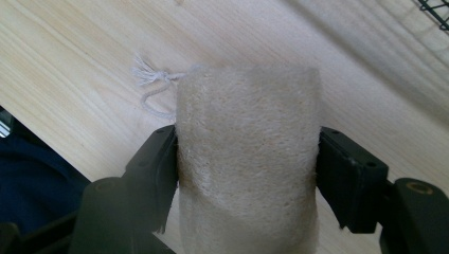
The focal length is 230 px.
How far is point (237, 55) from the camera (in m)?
0.13
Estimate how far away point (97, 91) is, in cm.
16.1
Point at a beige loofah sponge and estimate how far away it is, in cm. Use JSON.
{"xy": [247, 159], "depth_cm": 7.9}
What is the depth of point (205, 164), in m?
0.08
